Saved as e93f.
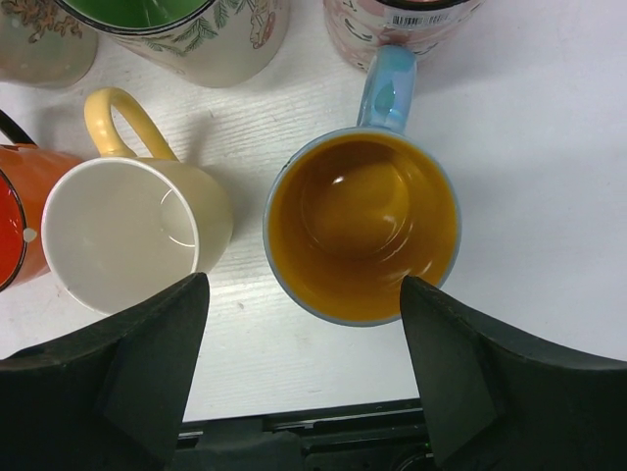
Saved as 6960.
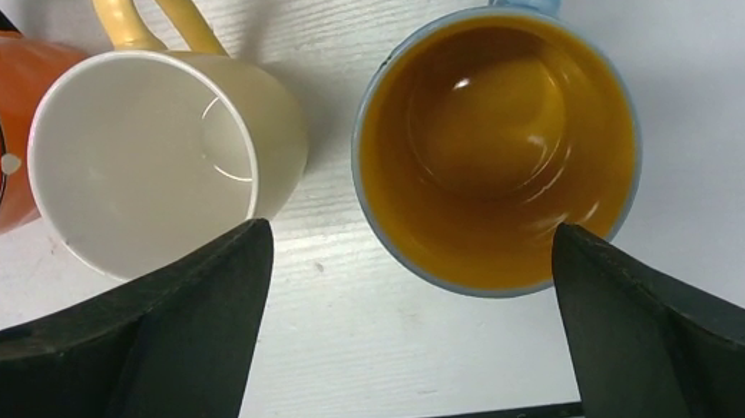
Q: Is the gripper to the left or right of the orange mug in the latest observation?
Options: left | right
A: right
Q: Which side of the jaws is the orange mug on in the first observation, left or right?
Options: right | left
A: left
